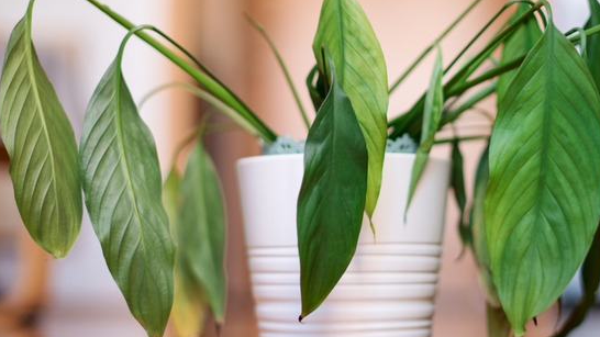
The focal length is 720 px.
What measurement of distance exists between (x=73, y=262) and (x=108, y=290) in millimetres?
144

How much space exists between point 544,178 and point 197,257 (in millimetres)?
381

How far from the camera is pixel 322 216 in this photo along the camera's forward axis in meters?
0.49

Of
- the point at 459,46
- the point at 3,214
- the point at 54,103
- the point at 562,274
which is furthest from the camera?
the point at 459,46

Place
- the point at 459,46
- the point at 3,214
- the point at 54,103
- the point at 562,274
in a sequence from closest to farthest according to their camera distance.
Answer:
the point at 562,274, the point at 54,103, the point at 3,214, the point at 459,46

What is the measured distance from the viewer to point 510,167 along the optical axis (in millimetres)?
507

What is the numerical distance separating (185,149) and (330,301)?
1.81 metres

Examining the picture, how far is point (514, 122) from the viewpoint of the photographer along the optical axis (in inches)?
20.1

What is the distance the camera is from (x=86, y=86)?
2.34 metres

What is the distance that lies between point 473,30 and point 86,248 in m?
1.90

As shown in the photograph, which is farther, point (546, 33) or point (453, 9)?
point (453, 9)

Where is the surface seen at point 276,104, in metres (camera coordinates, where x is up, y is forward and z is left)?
(0.29, 3.27, 0.11)

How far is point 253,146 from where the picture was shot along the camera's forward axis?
3155 millimetres

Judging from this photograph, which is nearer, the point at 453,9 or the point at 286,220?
the point at 286,220

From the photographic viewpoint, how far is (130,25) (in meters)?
0.62

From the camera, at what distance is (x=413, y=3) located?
3.28m

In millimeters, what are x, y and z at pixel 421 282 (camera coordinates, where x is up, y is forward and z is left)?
(-100, 634, -107)

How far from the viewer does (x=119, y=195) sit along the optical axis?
0.55 m

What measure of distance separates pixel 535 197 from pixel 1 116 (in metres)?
0.40

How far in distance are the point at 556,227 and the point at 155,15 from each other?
2.06 metres

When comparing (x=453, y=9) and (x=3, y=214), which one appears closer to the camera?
(x=3, y=214)

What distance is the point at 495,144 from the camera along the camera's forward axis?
513 mm

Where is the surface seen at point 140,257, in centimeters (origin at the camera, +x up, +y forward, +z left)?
(-7, 55, 12)
